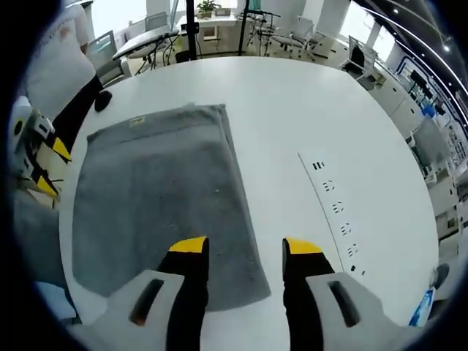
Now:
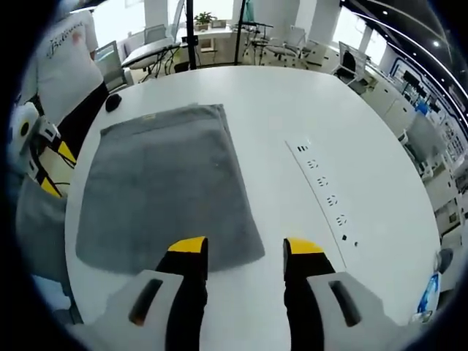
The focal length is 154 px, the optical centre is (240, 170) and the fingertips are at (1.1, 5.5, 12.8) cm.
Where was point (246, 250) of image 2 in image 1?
[249, 289]
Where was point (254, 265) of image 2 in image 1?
[258, 303]
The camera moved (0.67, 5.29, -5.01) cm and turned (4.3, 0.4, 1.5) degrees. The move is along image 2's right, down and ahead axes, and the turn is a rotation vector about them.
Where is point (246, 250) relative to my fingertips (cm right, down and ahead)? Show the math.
Match in image 1: (249, 289)
Lens distortion: too large to triangulate
Estimated depth ≈ 19.7 cm
Right of the camera ≈ 0.8 cm
Down from the camera ≈ 11.3 cm
Offset = (right, down, depth) - fingertips = (0.8, 11.3, 19.7) - (1.1, 5.5, 12.8) = (-0.3, 5.8, 6.9) cm
Between the fingers? no
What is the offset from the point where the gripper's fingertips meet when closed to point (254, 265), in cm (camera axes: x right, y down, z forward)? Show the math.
Match in image 1: (258, 303)
Lens distortion: too large to triangulate
Estimated depth ≈ 18.6 cm
Right of the camera ≈ 1.9 cm
Down from the camera ≈ 13.4 cm
Offset = (right, down, depth) - fingertips = (1.9, 13.4, 18.6) - (1.1, 5.5, 12.8) = (0.8, 7.9, 5.8) cm
Between the fingers? no
